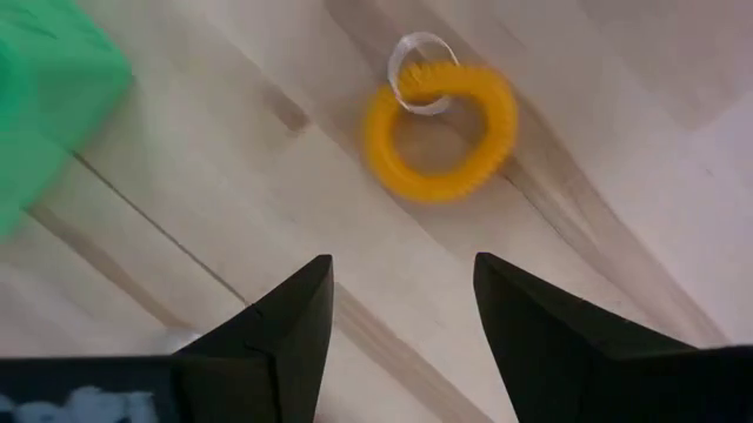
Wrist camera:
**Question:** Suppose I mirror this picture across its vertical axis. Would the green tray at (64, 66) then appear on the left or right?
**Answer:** right

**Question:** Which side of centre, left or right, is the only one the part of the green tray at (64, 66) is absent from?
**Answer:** right

